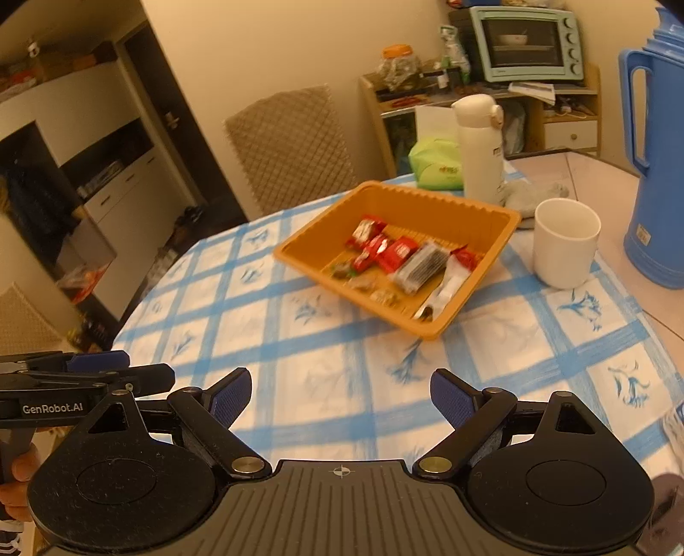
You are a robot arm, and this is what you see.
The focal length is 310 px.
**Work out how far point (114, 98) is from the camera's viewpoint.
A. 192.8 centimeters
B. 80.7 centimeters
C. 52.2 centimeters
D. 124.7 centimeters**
A.

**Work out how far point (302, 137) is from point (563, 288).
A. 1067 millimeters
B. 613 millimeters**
A.

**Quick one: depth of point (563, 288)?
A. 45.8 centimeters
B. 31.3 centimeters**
B.

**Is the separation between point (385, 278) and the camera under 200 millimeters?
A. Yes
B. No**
B.

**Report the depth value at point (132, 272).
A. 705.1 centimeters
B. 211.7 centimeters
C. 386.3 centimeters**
B.

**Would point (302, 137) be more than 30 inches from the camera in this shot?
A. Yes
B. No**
A.

